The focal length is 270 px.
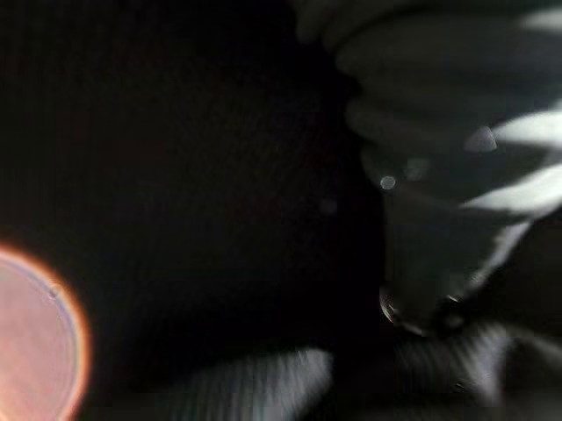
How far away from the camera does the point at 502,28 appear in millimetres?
52

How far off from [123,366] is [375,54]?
136 millimetres

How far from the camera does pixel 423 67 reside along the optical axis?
0.199 ft

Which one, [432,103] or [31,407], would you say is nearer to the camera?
[432,103]

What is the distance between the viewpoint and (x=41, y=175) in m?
0.086

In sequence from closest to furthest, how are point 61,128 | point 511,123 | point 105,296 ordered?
point 511,123 → point 61,128 → point 105,296

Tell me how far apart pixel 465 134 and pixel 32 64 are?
11.6cm

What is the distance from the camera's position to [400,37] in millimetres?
61

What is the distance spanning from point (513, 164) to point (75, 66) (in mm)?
124

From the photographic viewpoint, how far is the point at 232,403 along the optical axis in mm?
60

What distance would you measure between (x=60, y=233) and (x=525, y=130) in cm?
13.9

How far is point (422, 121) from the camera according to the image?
0.068 meters

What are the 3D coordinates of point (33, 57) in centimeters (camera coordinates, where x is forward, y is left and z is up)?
(7.3, 7.0, 4.6)

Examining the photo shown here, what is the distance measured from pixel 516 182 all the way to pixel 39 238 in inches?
5.82

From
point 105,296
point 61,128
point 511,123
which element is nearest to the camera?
point 511,123

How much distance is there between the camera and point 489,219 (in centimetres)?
7.5

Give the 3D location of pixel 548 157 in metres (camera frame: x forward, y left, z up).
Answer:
(0.064, -0.061, 0.016)

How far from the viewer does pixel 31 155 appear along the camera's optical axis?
0.083 metres

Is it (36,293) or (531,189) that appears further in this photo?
(36,293)

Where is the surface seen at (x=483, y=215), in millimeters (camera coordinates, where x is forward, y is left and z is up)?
(74, -53, 3)

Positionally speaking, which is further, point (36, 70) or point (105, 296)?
point (105, 296)

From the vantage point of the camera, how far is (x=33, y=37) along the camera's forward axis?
0.065 meters
